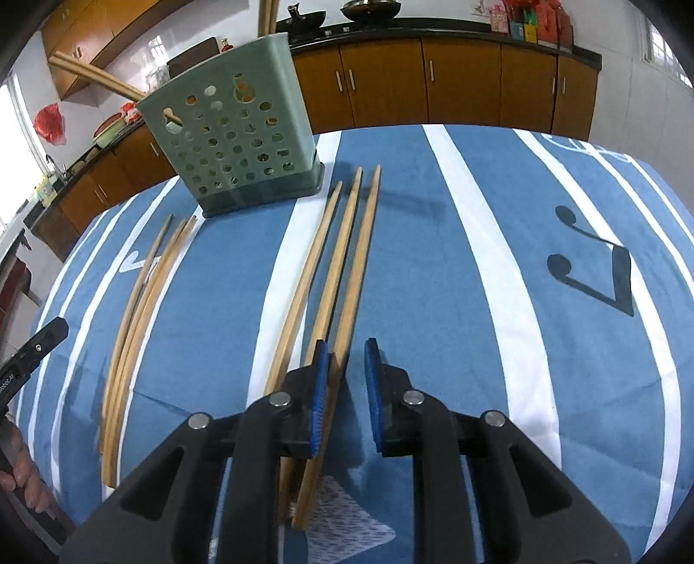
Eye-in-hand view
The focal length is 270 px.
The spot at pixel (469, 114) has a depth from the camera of 42.7 inches.
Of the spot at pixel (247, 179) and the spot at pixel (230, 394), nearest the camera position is the spot at pixel (230, 394).
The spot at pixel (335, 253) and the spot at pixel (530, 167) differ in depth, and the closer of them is the spot at pixel (335, 253).
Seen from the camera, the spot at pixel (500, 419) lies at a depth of 2.2 inches.
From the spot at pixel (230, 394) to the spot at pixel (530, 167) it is 12.9 inches.
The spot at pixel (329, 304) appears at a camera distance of 6.0 inches.
